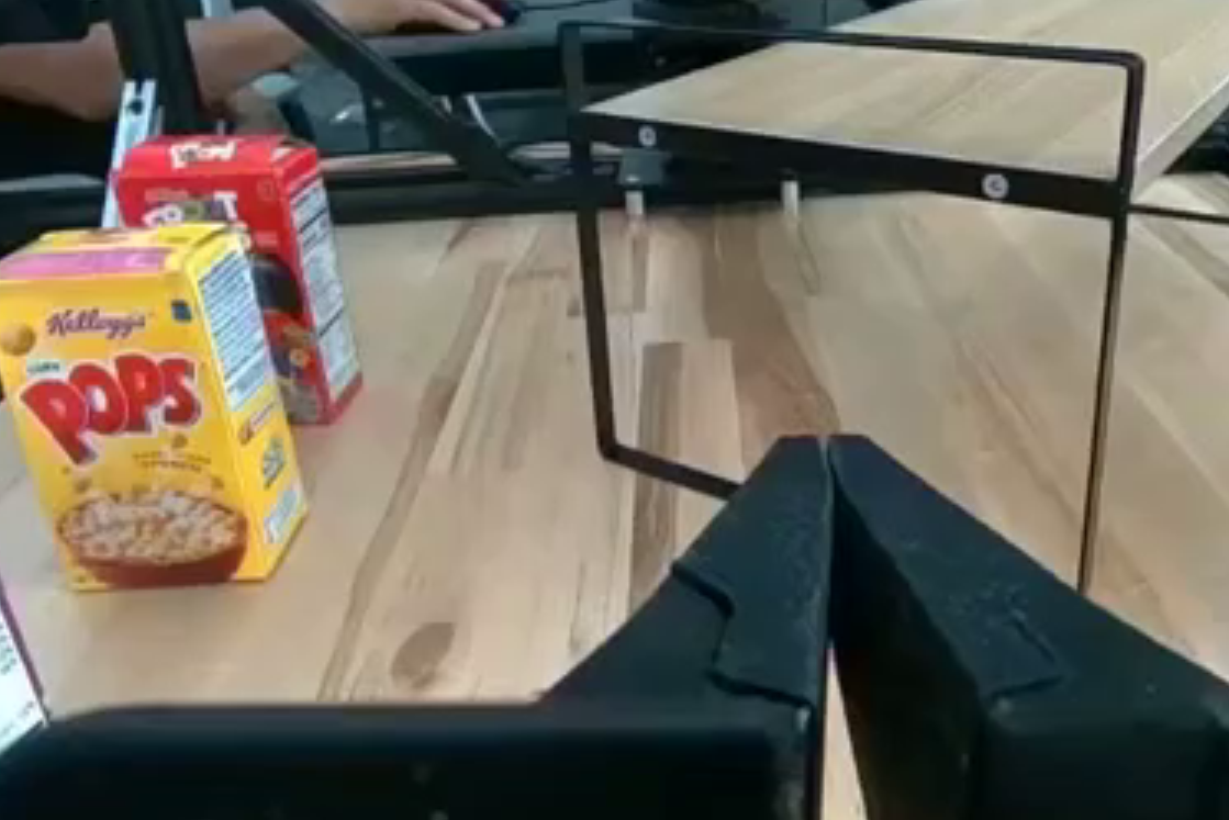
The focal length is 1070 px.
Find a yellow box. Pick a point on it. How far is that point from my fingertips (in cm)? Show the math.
Where the fingertips would meet: pixel (835, 477), depth ≈ 10.9 cm
Yellow box: pixel (123, 324), depth ≈ 34.2 cm
Forward = object depth - fingertip depth = 34.2 - 10.9 = 23.3 cm
Right of the fingertips ≈ -20.6 cm
Down from the fingertips ≈ -0.9 cm
Total distance = √(forward² + right² + down²) = √(23.3² + (-20.6)² + (-0.9)²) = 31.1 cm
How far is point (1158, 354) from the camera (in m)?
0.514
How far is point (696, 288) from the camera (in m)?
0.612
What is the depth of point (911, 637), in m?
0.072
